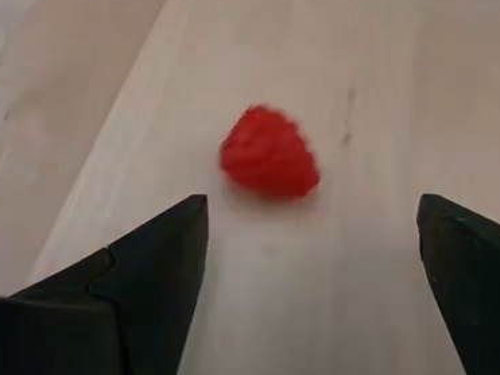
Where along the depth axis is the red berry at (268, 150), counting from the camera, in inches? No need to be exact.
5 in.
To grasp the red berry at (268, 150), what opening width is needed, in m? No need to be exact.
0.03 m.
